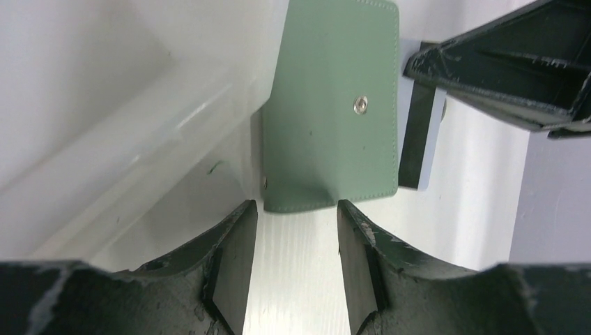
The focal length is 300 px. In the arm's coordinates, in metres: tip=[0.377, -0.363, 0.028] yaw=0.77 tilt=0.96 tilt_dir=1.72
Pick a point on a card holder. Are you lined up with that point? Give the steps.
Card holder: at (329, 108)
Spot straight below the gripper: (293, 205)
Offset right in the picture ≈ 0.016 m
Offset up in the picture ≈ 0.048 m
Picture right, in the arm's axes = (cos(yaw), sin(yaw)) = (cos(0.77), sin(0.77)) = (0.718, 0.696)
Picture up, in the arm's axes = (-sin(yaw), cos(yaw)) = (-0.696, 0.718)
Move = offset right × picture right + offset up × picture up = 0.016 × (0.718, 0.696) + 0.048 × (-0.696, 0.718) = (-0.022, 0.046) m
Goal = tip + move = (0.377, -0.363) + (-0.022, 0.046) = (0.355, -0.317) m
Length of the move = √((-0.022)² + 0.046²) = 0.051 m
Lined up (within 0.02 m)? 0.051 ≥ 0.02, so no
